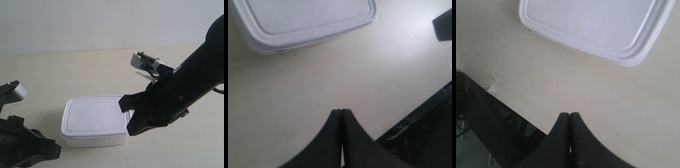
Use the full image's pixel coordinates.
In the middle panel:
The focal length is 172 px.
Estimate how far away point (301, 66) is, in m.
0.26
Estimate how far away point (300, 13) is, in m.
0.20
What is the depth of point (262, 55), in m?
0.23
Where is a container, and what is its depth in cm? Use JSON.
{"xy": [308, 21], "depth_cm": 20.5}
